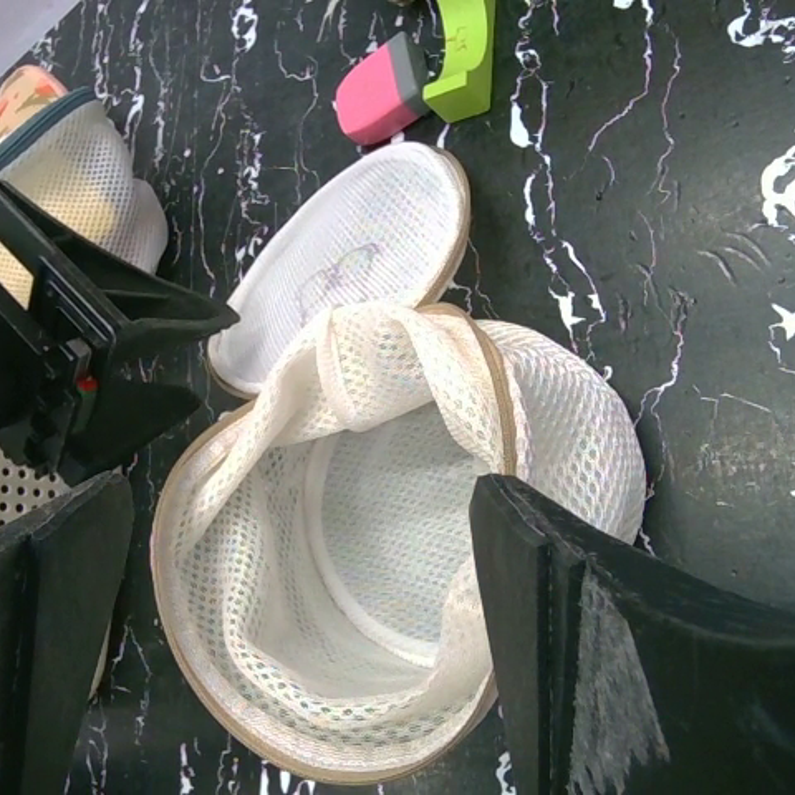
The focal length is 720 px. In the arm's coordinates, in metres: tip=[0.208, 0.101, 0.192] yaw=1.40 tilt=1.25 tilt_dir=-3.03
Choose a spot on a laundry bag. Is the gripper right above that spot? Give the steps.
Laundry bag: pixel (320, 613)
Going straight down, the gripper lands at: (610, 537)
Error right in the image: about -0.109 m
Error up in the image: about -0.028 m
Image right, in the arm's axes = (cos(yaw), sin(yaw)) = (cos(1.40), sin(1.40)) = (0.170, 0.985)
Image up, in the arm's axes = (-sin(yaw), cos(yaw)) = (-0.985, 0.170)
Move = error right * image right + error up * image up = -0.109 * (0.170, 0.985) + (-0.028) * (-0.985, 0.170) = (0.009, -0.112) m
Target = tip + move = (0.208, 0.101) + (0.009, -0.112) = (0.217, -0.011) m
Distance to move = sqrt(0.009^2 + (-0.112)^2) = 0.112 m
Lined up (within 0.02 m)? 0.112 >= 0.02, so no
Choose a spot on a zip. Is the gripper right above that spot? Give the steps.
Zip: pixel (19, 141)
Going straight down, the gripper lands at: (610, 537)
Error right in the image: about -0.282 m
Error up in the image: about 0.246 m
Image right, in the arm's axes = (cos(yaw), sin(yaw)) = (cos(1.40), sin(1.40)) = (0.170, 0.985)
Image up, in the arm's axes = (-sin(yaw), cos(yaw)) = (-0.985, 0.170)
Move = error right * image right + error up * image up = -0.282 * (0.170, 0.985) + 0.246 * (-0.985, 0.170) = (-0.290, -0.236) m
Target = tip + move = (0.208, 0.101) + (-0.290, -0.236) = (-0.082, -0.135) m
Distance to move = sqrt((-0.290)^2 + (-0.236)^2) = 0.374 m
Lined up (within 0.02 m)? 0.374 >= 0.02, so no
